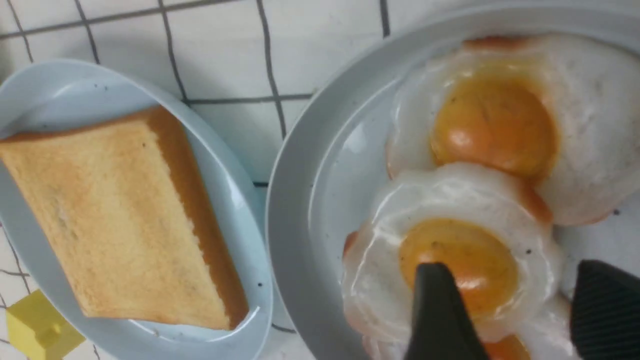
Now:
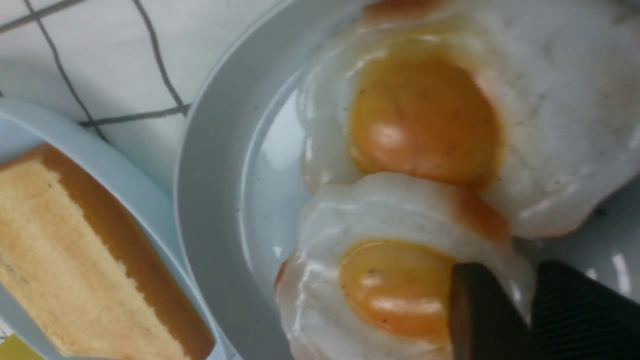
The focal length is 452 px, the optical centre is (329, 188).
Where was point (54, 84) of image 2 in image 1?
[161, 66]
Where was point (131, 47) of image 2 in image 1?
[241, 43]
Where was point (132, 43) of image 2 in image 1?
[243, 41]
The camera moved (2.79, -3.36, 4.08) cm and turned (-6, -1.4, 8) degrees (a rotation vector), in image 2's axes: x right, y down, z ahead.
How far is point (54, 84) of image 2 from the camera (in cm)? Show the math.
Match in image 1: (161, 66)
Lens distortion: small
Corrected for the turn = (161, 66) rotated by (6, 1.4, -8) degrees = (149, 40)
Disparity in x = 149 - 54 = 95 px
Pixels from centre = 149 - 329 = -180 px
Depth = (focal length · move right - pixels from centre · move ahead) / disparity = (452 · 2.79 - (-180) · 4.08) / 95 = (1261.08 - (-734.4)) / 95 = 1995.48 / 95 = 21.0 cm
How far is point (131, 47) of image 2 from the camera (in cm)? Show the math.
Match in image 1: (241, 43)
Lens distortion: small
Corrected for the turn = (241, 43) rotated by (6, 1.4, -8) degrees = (226, 3)
Disparity in x = 226 - 131 = 95 px
Pixels from centre = 226 - 329 = -103 px
Depth = (focal length · move right - pixels from centre · move ahead) / disparity = (452 · 2.79 - (-103) · 4.08) / 95 = (1261.08 - (-420.24)) / 95 = 1681.32 / 95 = 17.7 cm
